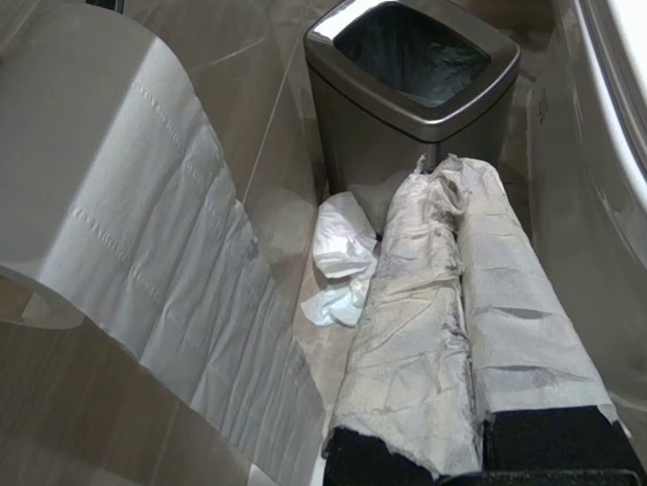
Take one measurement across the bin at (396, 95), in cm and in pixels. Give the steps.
Real span ≈ 26.3 cm
Opposite edges: (323, 140), (501, 33)
Apparent span = sqrt((501 - 323)^2 + (140 - 33)^2) = 208 px
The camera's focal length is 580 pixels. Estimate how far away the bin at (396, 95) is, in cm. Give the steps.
Depth = focal length * real span / apparent span = 580 * 26.3 / 208 = 73.3 cm
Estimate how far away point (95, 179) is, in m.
0.181
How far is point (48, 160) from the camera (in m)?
0.174
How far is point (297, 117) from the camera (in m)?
0.754
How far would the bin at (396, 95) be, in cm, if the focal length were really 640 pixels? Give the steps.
Depth = focal length * real span / apparent span = 640 * 26.3 / 208 = 80.9 cm
